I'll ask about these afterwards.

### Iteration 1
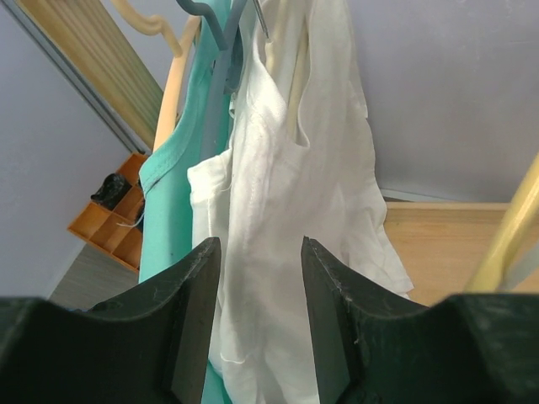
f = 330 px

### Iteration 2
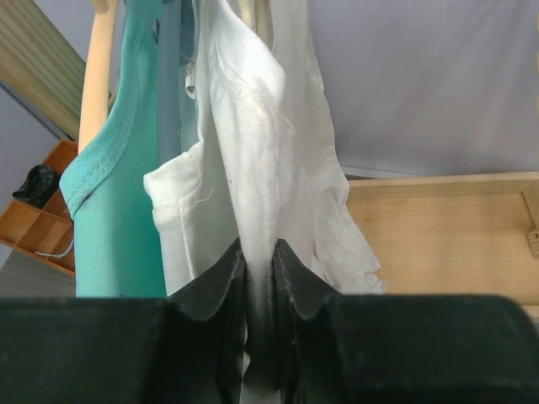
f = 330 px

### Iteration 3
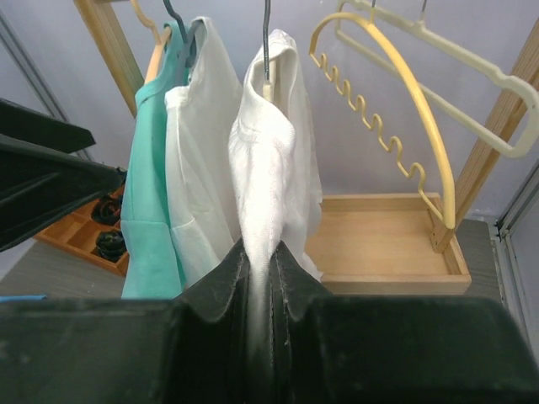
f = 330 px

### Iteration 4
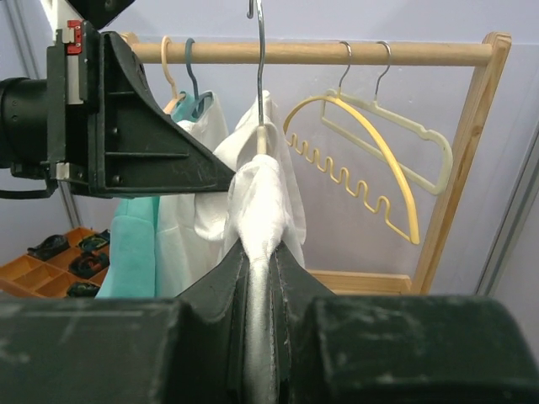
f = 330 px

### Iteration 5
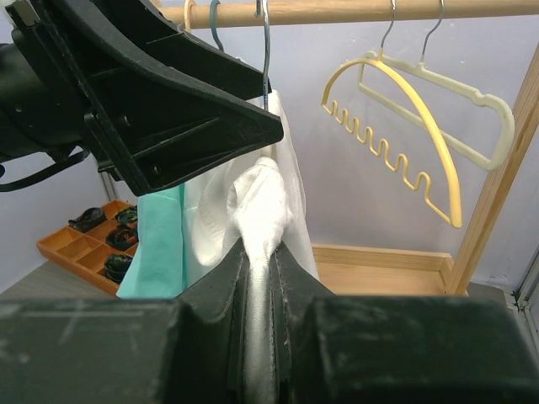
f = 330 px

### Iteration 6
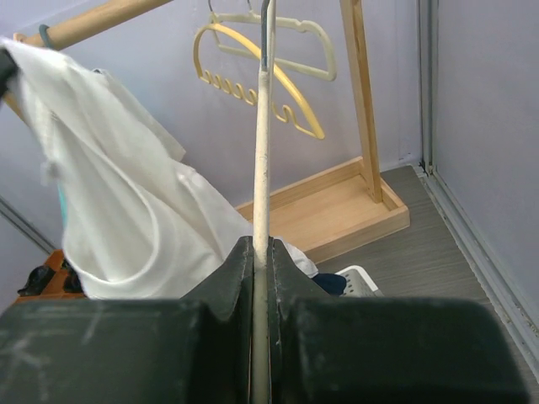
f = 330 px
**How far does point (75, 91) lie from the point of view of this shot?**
Approximately 197 mm.

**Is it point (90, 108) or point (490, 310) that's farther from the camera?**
Point (490, 310).

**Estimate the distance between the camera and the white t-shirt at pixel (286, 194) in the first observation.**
It's roughly 213 mm from the lens.

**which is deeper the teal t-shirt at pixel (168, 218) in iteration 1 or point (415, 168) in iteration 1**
Point (415, 168) in iteration 1, I'd say.

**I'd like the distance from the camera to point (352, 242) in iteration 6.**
That's 710 mm.

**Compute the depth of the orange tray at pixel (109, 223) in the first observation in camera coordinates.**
About 781 mm from the camera.

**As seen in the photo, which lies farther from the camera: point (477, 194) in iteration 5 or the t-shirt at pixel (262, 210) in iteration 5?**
Point (477, 194) in iteration 5 is more distant.

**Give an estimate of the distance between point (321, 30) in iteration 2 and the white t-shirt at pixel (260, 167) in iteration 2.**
It comes to 381 mm.

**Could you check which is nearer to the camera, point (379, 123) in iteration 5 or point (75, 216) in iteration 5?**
Point (379, 123) in iteration 5 is the nearer one.

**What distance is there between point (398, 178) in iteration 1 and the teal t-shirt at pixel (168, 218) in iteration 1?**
Somewhere around 572 mm.

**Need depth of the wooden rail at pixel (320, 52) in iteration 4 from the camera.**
Depth: 451 mm.

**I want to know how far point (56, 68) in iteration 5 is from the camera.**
144 mm.

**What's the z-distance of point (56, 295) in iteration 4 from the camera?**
776 mm, roughly.

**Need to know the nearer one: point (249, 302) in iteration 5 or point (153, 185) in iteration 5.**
Looks like point (249, 302) in iteration 5.

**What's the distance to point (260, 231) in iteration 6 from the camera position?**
About 130 mm from the camera.

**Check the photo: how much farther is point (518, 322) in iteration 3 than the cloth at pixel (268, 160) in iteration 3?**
Estimated 471 mm.

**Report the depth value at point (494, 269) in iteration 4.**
733 mm, roughly.

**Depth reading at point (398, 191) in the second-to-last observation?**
It's 750 mm away.

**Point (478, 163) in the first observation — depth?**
558 mm, roughly.

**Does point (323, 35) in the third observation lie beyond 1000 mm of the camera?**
No.

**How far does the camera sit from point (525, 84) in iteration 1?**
Roughly 423 mm.

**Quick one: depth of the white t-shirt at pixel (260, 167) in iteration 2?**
I'd estimate 130 mm.

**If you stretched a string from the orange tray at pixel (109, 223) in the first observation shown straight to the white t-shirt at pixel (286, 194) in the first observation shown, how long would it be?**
Roughly 687 mm in a straight line.

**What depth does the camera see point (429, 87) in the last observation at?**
Maybe 738 mm.

